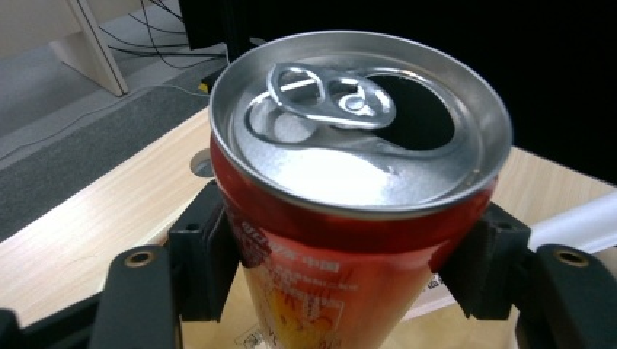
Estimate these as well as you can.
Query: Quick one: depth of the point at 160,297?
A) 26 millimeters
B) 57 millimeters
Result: B
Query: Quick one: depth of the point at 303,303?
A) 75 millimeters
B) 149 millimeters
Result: A
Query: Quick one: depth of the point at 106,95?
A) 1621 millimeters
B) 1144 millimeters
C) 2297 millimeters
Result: A
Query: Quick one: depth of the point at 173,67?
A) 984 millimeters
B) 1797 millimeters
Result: B
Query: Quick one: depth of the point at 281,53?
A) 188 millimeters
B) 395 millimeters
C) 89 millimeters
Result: C
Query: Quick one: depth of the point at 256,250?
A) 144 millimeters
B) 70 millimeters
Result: B
